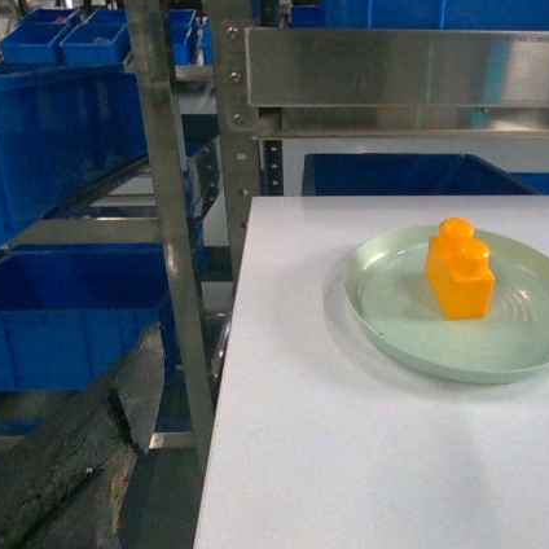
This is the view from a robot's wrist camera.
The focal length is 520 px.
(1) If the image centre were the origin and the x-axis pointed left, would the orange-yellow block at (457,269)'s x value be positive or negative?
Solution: negative
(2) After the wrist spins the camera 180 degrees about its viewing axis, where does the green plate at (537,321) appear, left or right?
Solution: left
